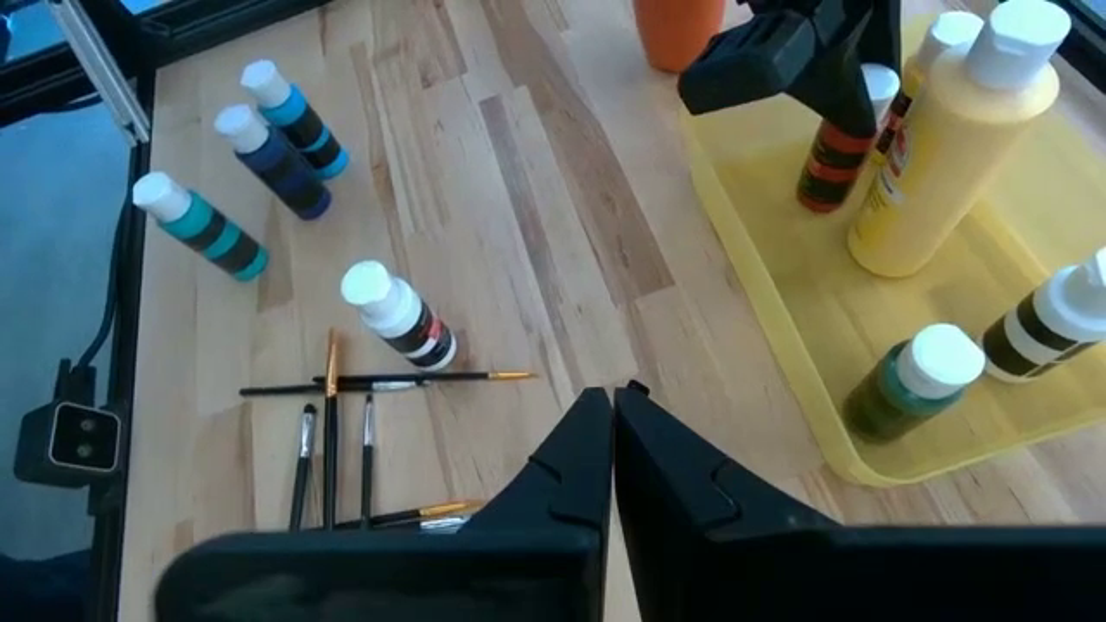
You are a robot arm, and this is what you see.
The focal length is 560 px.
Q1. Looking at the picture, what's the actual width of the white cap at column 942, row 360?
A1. 0.032 meters

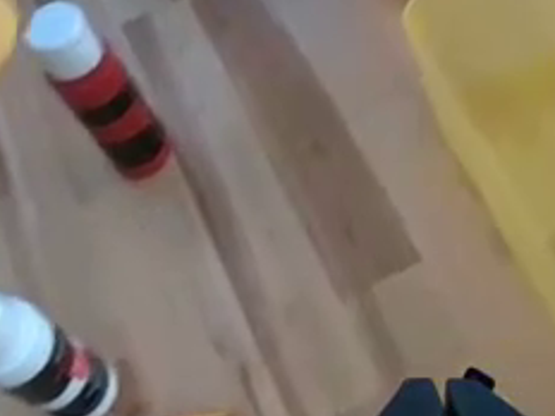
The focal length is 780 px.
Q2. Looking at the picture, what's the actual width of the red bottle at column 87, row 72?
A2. 0.030 meters

